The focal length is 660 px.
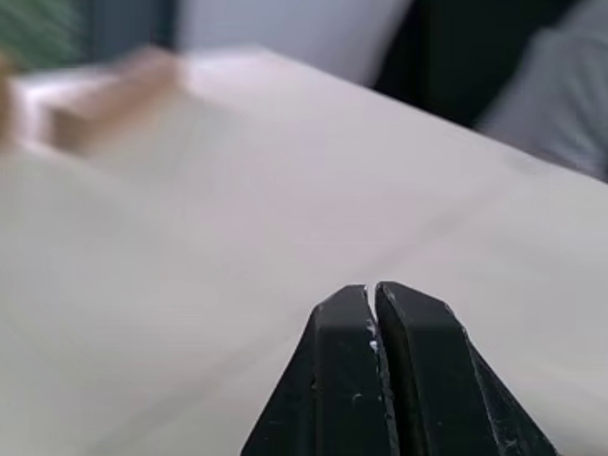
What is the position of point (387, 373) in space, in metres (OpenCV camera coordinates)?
(0.009, 0.016, 0.070)

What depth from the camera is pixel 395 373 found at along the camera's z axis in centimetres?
7.2

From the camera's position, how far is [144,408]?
0.922ft

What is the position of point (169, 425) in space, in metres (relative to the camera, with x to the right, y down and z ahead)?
(-0.057, 0.083, 0.276)

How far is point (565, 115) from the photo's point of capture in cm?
82.2

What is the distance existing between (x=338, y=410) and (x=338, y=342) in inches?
0.46

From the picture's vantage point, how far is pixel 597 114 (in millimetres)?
837

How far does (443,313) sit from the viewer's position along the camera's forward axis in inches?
3.14

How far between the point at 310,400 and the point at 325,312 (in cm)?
1.8

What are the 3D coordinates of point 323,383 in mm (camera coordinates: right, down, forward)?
(2, 16, 68)

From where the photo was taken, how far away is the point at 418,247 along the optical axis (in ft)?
1.49

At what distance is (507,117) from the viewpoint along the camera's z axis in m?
0.91

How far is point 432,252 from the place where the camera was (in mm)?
453

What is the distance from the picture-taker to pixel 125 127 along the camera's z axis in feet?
1.71
